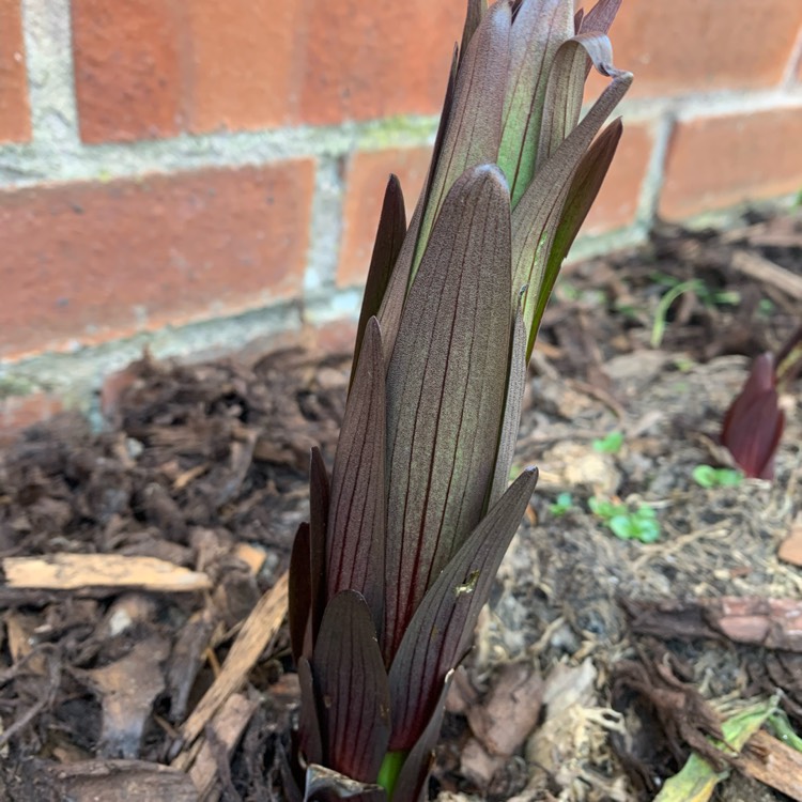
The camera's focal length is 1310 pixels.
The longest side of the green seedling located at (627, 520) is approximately two centimetres.
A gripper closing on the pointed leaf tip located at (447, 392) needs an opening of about two centimetres.
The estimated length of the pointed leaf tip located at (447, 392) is nine centimetres.
